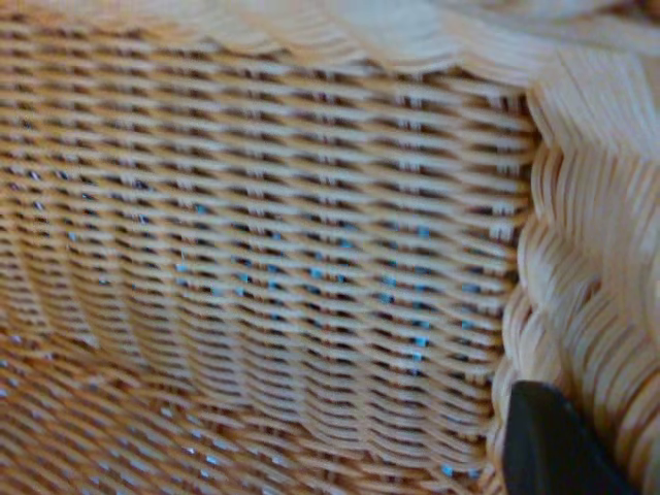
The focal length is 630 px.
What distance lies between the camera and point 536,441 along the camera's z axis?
0.331 ft

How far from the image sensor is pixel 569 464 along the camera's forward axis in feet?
0.305

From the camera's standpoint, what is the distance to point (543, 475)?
9.1cm

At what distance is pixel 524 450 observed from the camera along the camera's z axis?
10.9 cm
